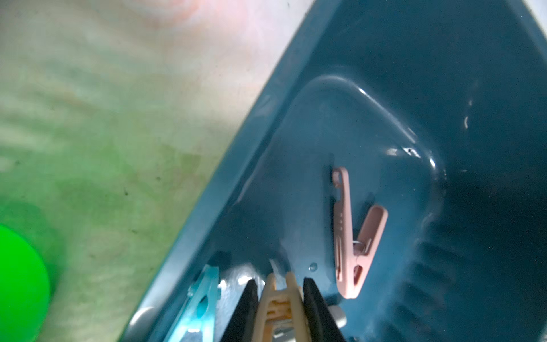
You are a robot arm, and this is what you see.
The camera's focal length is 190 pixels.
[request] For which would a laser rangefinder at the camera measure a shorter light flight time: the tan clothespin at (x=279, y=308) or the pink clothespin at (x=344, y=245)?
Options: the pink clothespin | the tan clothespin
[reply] the tan clothespin
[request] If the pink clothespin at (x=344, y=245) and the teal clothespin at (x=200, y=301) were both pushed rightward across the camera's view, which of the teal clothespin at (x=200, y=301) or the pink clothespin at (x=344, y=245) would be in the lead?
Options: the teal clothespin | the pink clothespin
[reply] the pink clothespin
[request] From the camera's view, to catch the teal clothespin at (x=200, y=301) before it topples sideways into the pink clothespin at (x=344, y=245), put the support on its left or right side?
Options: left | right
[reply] right
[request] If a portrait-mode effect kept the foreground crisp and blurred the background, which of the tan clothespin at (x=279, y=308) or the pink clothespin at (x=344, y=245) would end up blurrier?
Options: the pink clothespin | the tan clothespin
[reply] the pink clothespin
